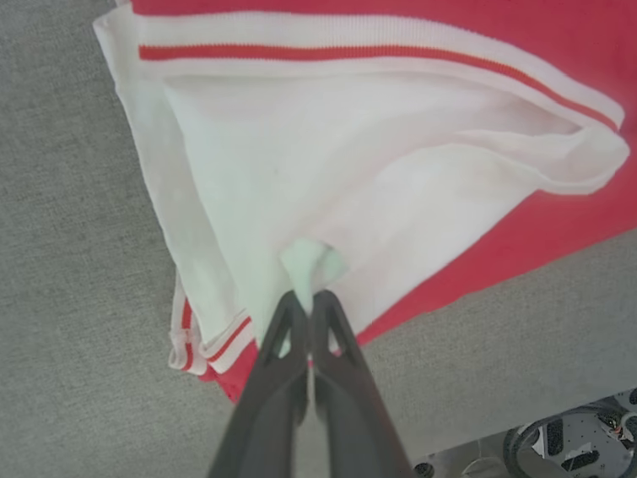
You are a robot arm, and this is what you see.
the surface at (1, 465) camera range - 19.9cm.
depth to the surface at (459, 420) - 22.7cm.
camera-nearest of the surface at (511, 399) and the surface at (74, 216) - The surface at (74, 216).
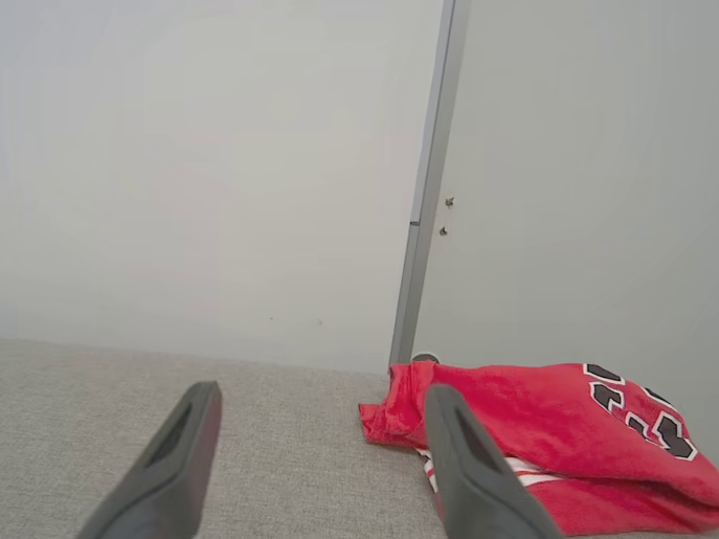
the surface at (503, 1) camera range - 57.1cm.
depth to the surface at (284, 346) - 67.5cm.
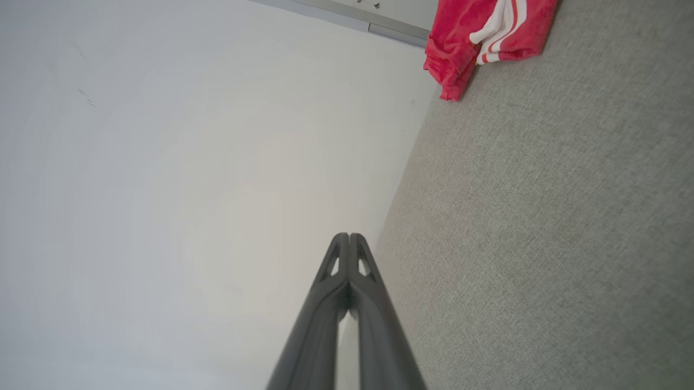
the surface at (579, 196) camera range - 13.5cm.
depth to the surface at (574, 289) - 12.9cm.
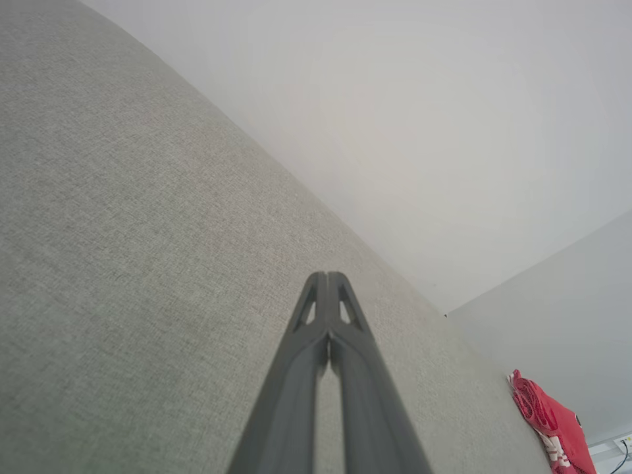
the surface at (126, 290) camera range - 17.9cm.
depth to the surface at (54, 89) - 23.8cm.
